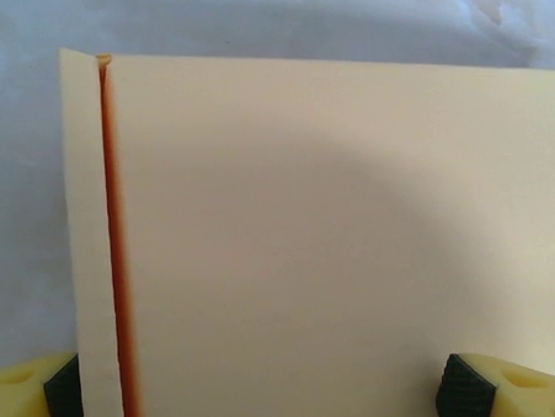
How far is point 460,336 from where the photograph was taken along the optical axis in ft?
0.332

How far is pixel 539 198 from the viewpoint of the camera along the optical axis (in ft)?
0.369

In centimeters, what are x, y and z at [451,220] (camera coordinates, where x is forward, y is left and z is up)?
(10.5, -3.7, -0.3)

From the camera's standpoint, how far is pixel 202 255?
8.9 centimetres

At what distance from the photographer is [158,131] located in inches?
3.50

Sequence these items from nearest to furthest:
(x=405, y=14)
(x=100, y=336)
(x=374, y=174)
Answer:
(x=100, y=336)
(x=374, y=174)
(x=405, y=14)

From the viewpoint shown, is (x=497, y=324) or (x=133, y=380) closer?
(x=133, y=380)

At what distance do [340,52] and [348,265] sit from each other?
7.2cm

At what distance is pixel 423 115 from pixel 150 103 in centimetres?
5.9

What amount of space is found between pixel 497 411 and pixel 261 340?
40mm

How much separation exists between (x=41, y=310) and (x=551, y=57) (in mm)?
186

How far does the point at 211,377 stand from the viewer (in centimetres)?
8.6

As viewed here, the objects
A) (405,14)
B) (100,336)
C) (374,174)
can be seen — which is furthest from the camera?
(405,14)

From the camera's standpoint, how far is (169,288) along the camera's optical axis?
8.6 centimetres

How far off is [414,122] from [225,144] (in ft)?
0.140

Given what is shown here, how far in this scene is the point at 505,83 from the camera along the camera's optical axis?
115 mm

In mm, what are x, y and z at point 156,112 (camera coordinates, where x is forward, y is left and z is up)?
(89, 22, 18)

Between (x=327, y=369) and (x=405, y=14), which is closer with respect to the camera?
(x=327, y=369)

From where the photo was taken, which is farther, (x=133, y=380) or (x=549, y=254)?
(x=549, y=254)

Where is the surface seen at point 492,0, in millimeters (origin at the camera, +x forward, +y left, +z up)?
(169, -75, 73)

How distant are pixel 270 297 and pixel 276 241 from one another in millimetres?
11

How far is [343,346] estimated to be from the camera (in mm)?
94

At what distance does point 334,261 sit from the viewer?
9.6 centimetres
